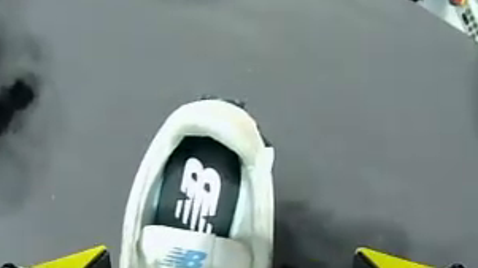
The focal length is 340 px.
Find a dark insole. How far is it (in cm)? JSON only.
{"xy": [200, 186], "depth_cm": 20.4}
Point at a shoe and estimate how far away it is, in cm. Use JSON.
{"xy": [197, 233], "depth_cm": 19.2}
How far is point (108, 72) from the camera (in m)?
0.298
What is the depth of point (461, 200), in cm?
29.3
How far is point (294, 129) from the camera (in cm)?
29.8
